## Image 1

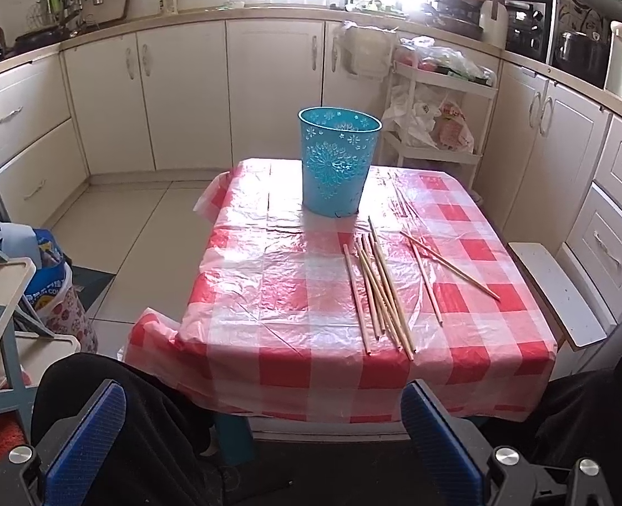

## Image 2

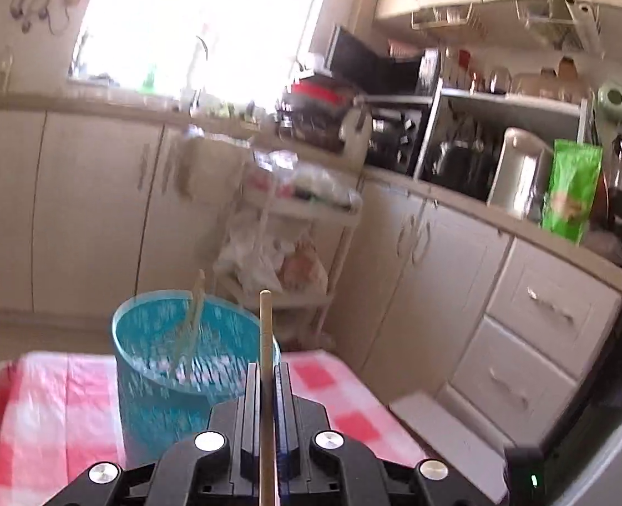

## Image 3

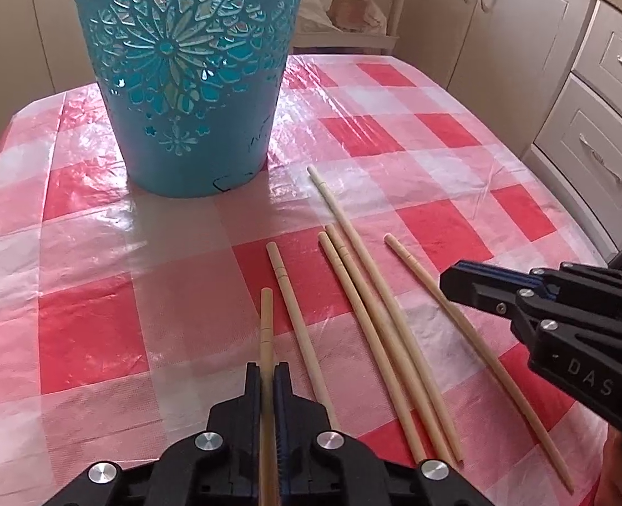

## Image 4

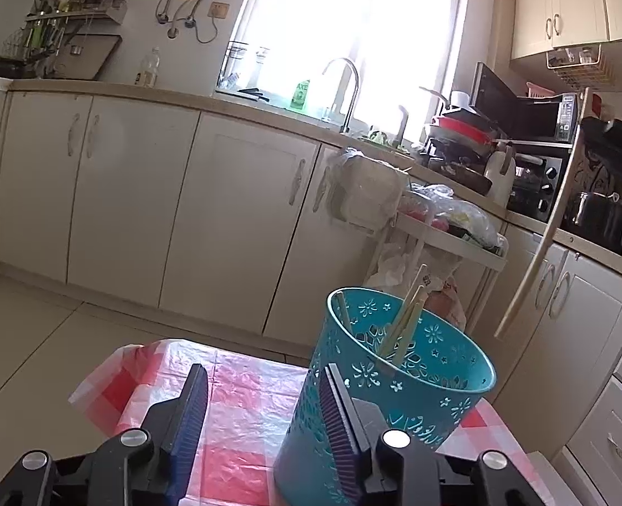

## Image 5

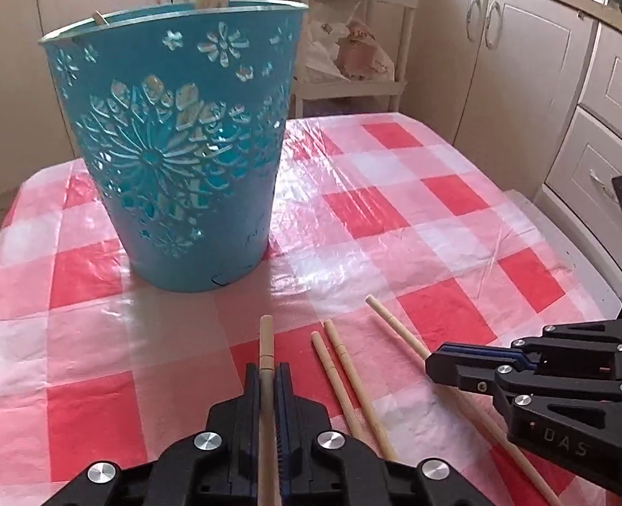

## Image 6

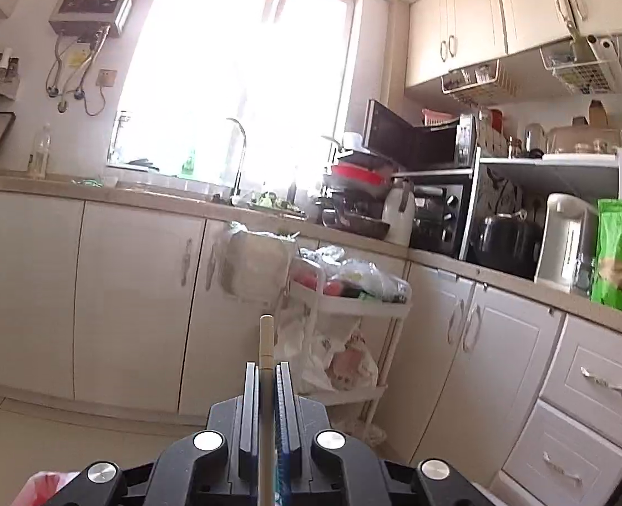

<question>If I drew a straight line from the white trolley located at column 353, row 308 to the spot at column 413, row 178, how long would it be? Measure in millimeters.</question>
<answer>914 millimetres</answer>
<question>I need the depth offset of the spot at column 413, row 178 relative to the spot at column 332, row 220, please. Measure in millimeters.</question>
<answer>310 millimetres</answer>
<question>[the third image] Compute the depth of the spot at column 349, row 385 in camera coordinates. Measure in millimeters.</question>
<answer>145 millimetres</answer>
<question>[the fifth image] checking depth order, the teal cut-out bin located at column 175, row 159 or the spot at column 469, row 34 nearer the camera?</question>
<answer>the teal cut-out bin located at column 175, row 159</answer>
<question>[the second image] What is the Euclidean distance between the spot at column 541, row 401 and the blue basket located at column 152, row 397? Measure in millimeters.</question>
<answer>849 millimetres</answer>
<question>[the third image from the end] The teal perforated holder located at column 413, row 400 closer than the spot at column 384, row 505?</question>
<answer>no</answer>
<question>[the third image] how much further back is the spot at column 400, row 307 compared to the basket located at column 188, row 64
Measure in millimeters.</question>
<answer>50 millimetres</answer>
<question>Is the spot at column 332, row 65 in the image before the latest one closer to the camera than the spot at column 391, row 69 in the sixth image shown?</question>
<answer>yes</answer>
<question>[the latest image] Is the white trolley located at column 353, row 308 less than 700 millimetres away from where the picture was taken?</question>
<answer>no</answer>
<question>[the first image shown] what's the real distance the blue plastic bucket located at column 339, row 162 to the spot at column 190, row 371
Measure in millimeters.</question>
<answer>359 millimetres</answer>
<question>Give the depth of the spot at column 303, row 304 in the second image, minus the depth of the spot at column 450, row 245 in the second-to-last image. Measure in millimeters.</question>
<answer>823 millimetres</answer>
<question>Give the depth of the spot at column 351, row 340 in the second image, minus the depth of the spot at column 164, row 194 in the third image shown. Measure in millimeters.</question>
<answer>1055 millimetres</answer>
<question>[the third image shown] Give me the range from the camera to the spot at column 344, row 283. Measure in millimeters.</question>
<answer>177 millimetres</answer>
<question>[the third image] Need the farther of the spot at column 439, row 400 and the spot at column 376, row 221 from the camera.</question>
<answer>the spot at column 376, row 221</answer>
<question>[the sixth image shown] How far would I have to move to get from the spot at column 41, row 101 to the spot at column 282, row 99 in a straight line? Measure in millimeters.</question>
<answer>1201 millimetres</answer>
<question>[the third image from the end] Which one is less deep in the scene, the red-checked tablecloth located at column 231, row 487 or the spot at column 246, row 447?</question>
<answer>the red-checked tablecloth located at column 231, row 487</answer>
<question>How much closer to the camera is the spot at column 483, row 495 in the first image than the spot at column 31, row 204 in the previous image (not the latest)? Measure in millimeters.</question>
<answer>185 millimetres</answer>
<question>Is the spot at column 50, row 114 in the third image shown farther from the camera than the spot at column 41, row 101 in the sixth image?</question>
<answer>no</answer>
